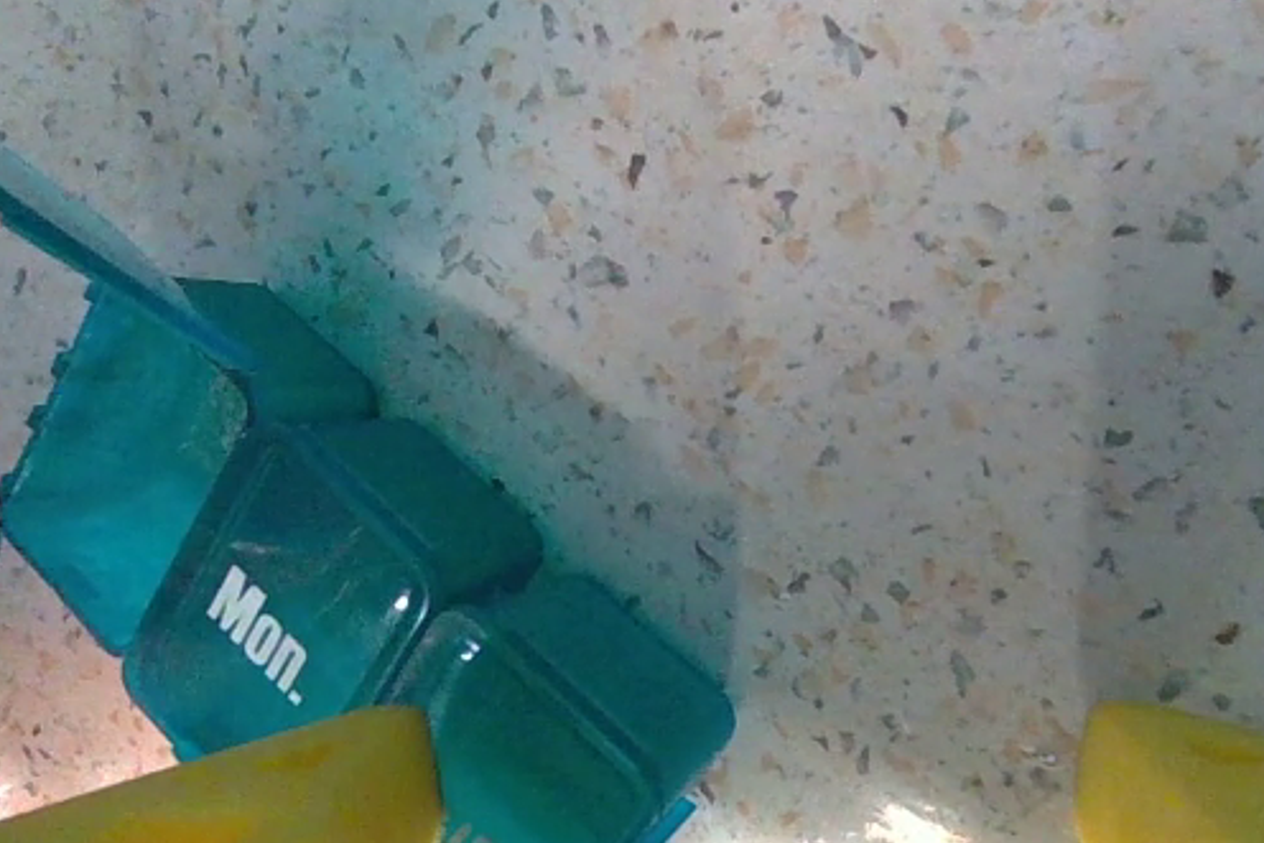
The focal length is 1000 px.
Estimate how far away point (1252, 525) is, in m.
0.089
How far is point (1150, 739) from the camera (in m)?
0.080
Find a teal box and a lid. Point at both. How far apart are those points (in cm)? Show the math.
Teal box: pixel (138, 426), depth ≈ 11.3 cm
Lid: pixel (36, 210), depth ≈ 9.1 cm
Difference across the image ≈ 2.1 cm
Depth difference = 11.3 − 9.1 = 2.2 cm
Distance = √(difference across the image² + depth difference²) = √(2.1² + 2.2²) = 3.0 cm
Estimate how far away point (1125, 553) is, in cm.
9.3
